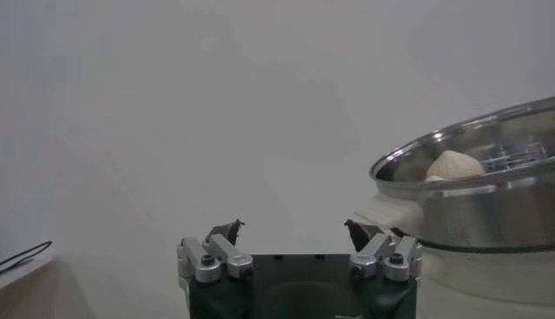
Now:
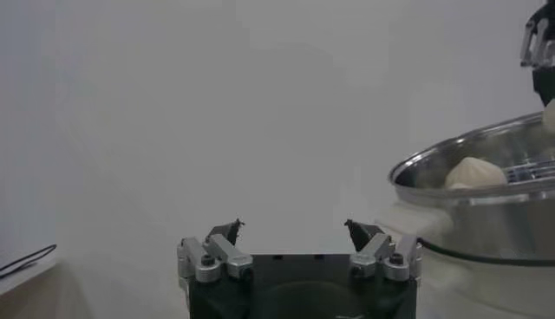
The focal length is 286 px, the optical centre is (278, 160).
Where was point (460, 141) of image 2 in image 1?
[439, 135]
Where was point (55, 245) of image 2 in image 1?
[50, 242]
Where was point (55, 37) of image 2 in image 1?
[43, 36]
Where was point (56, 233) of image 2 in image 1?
[55, 230]
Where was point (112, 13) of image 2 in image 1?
[100, 12]
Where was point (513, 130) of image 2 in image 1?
[489, 124]
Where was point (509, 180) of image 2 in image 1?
[485, 172]
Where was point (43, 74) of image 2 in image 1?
[33, 73]
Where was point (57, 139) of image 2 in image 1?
[49, 137]
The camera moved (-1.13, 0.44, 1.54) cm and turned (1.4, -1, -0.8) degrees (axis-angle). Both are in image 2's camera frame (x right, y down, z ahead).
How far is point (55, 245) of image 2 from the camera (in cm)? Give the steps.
Same point in image 1: (50, 242)
Lens distortion: small
Corrected for the turn = (50, 242) rotated by (-1.4, 1, 0.8) degrees = (55, 245)
Disparity in x = 55 - 55 = 0 px, too small to triangulate
Depth by eye: about 57.3 cm
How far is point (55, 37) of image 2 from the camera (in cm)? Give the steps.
Same point in image 1: (43, 36)
Lens distortion: small
Corrected for the turn = (43, 36) rotated by (-1.4, 1, 0.8) degrees = (55, 43)
Disparity in y = 43 - 37 = 6 px, too small to triangulate
Depth by eye: about 53.8 cm
